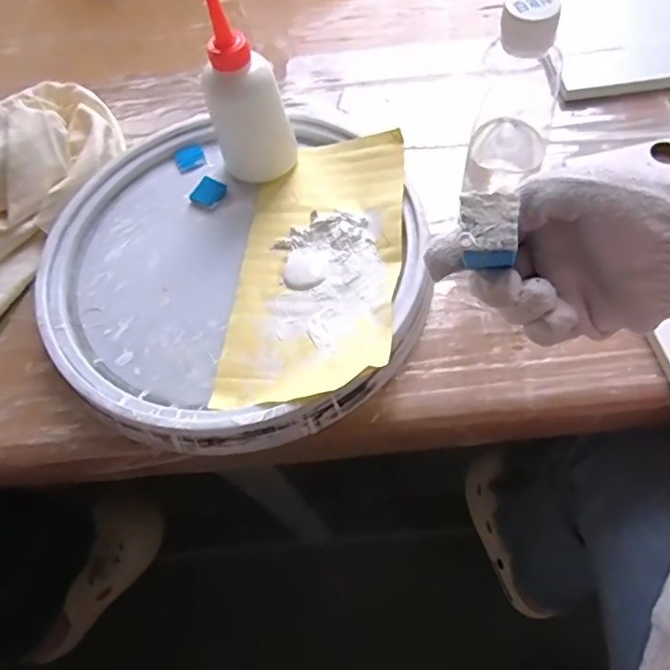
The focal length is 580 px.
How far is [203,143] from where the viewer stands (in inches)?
20.32

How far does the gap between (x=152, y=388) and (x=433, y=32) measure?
463mm

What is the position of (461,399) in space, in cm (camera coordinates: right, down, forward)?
(9.1, 4.6, 40.4)

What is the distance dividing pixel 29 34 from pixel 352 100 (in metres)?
0.405

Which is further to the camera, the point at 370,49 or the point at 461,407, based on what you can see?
the point at 370,49

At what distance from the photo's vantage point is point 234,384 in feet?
1.333

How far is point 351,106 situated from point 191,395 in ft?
1.081

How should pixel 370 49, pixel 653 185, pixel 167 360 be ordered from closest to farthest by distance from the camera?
pixel 653 185 < pixel 167 360 < pixel 370 49

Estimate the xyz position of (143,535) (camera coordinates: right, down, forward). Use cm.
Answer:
(-28.1, 29.5, 89.2)

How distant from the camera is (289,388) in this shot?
1.266ft

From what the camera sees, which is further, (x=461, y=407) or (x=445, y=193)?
(x=445, y=193)

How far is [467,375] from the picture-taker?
0.409 metres

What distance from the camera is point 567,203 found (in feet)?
0.889

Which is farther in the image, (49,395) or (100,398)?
(49,395)

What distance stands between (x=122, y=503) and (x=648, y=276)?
2.519 ft

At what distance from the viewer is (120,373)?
42.0cm

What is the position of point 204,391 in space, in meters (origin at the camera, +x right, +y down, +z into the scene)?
(-0.089, 0.038, 0.406)

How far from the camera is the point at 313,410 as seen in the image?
1.266ft

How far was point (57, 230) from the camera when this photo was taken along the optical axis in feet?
1.574

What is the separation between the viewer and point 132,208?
0.499m

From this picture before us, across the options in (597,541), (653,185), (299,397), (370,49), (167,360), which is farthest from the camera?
(370,49)

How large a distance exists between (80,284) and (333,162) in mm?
225

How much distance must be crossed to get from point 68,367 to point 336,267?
200mm
